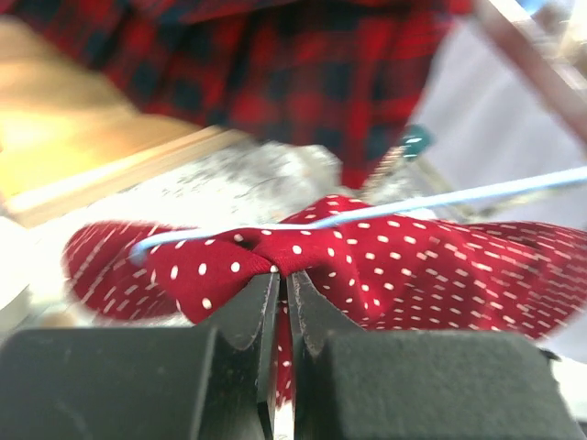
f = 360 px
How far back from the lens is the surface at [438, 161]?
765 millimeters.
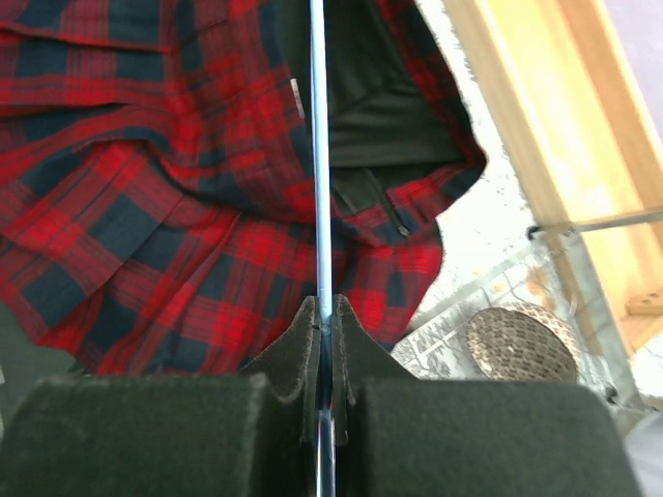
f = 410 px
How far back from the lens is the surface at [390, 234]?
407 millimeters.
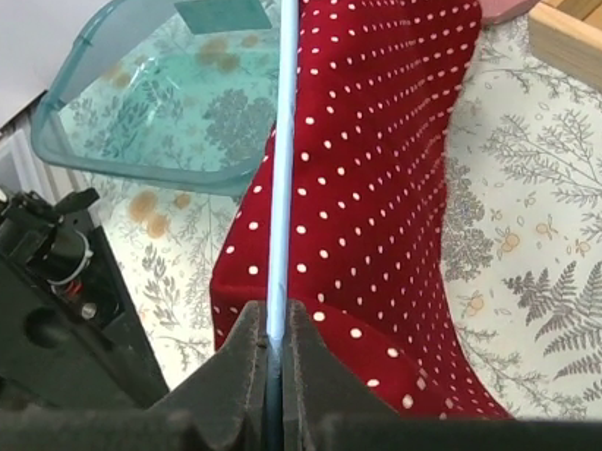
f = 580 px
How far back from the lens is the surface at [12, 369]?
124 millimeters.
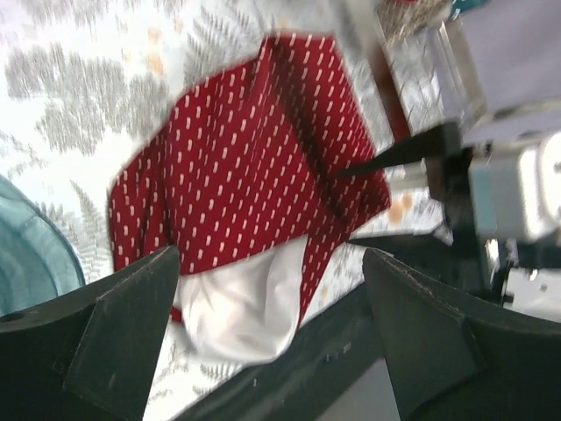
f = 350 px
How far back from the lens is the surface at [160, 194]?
297 millimeters.
